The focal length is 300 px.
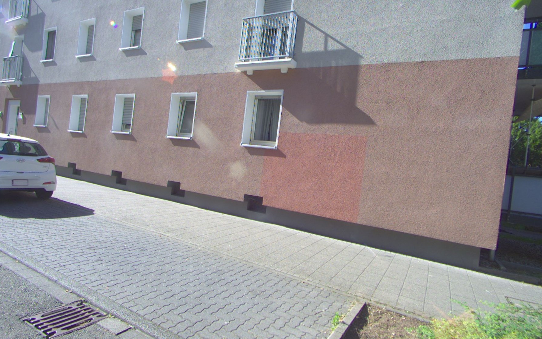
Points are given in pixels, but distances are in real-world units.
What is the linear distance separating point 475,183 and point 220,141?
19.3ft

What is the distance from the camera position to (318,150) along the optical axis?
6.87 metres

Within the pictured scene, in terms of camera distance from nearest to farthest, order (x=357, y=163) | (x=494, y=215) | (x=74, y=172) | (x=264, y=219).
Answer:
(x=494, y=215)
(x=357, y=163)
(x=264, y=219)
(x=74, y=172)

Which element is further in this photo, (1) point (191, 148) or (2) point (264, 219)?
(1) point (191, 148)

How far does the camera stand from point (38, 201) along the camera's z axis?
7.33 meters

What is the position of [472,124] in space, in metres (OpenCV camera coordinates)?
(3.66, -0.78, 5.45)

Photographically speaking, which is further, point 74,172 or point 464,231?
point 74,172

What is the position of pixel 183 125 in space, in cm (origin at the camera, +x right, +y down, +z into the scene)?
(-282, -138, 977)

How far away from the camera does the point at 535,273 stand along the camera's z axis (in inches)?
219

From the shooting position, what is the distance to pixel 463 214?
5.43m

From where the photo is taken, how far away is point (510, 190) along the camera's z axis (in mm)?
6013

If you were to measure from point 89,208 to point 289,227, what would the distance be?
15.7 ft

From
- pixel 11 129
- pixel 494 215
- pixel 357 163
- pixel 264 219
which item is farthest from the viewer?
pixel 11 129

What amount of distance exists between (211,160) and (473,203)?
20.2ft

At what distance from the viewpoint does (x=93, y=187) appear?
34.7ft

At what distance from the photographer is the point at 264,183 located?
7.53m

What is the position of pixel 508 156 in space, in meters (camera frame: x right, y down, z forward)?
(4.10, -0.22, 5.17)

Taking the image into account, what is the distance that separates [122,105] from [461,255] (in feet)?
36.3

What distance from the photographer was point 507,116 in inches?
205

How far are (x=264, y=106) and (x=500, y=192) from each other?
18.7 ft

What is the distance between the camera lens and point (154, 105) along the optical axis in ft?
31.7

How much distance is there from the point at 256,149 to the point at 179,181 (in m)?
2.79

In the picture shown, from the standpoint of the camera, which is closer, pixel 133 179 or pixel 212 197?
pixel 212 197
